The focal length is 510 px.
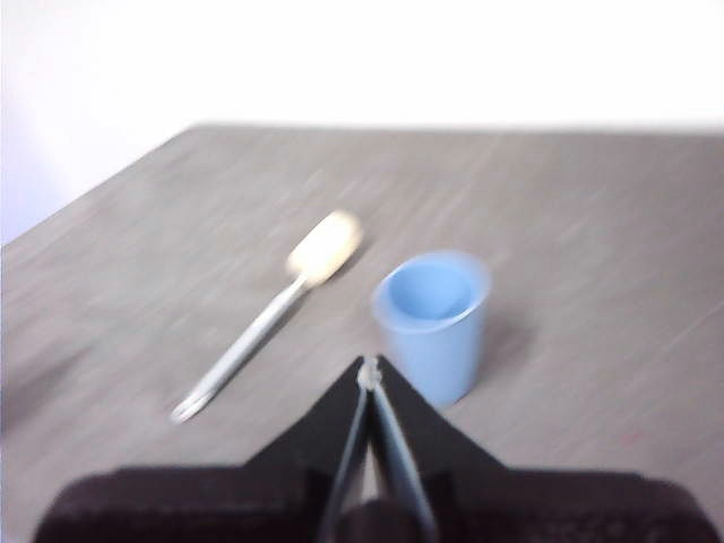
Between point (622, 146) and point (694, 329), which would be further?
point (622, 146)

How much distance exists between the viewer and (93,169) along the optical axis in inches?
51.41

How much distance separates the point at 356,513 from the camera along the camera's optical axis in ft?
0.32

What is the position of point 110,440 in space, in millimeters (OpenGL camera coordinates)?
(-239, -157, -470)

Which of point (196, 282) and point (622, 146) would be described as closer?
point (196, 282)

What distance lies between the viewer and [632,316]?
475 millimetres

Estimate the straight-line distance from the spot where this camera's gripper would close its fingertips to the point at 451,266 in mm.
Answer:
290

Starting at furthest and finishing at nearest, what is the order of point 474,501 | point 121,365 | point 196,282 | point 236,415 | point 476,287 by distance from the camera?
point 196,282 > point 121,365 > point 236,415 > point 476,287 > point 474,501

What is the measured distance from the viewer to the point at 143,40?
3.285 ft

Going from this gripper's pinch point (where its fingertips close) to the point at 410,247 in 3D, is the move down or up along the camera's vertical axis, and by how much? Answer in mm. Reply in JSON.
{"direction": "up", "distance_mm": 54}

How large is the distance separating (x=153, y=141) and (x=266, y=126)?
33.4 centimetres

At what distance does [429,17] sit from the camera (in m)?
0.76

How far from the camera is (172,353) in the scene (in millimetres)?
545

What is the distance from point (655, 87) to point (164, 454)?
74.5cm

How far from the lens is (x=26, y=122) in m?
1.29

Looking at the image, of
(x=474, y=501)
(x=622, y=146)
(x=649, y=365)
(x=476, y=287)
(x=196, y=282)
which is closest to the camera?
(x=474, y=501)

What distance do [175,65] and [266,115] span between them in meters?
0.21

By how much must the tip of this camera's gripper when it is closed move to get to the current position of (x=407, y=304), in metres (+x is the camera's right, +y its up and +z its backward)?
(0.032, -0.004, -0.303)

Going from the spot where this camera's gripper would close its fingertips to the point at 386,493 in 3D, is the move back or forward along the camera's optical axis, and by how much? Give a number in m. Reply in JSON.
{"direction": "back", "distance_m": 0.030}

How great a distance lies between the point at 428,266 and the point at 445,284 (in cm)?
2.1

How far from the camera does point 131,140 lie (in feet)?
3.91

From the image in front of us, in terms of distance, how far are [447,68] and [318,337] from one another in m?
0.50

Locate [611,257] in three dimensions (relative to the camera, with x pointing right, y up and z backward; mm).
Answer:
(254, 13, -542)

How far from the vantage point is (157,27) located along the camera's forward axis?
0.97m

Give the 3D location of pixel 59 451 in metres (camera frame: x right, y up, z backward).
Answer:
(-0.286, -0.167, -0.469)

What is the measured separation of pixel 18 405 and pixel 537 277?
55.4 centimetres

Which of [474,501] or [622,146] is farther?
[622,146]
